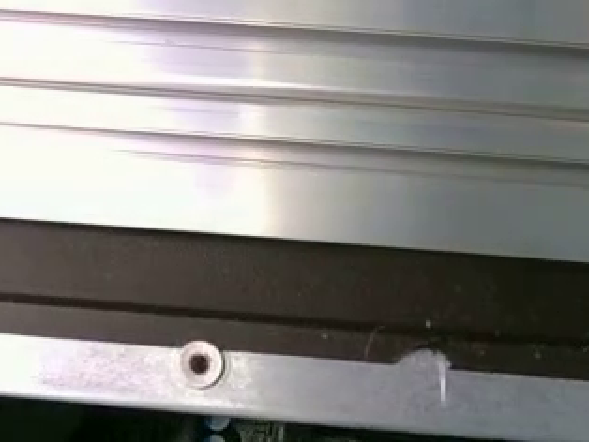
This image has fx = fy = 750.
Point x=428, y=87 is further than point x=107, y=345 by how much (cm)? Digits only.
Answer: 17.3
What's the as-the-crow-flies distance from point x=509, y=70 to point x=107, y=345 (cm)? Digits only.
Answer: 20.1
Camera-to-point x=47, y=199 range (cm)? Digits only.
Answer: 26.8
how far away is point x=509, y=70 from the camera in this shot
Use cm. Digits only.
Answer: 24.7
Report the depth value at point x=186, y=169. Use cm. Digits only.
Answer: 26.2
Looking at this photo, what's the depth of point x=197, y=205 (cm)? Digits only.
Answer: 26.0
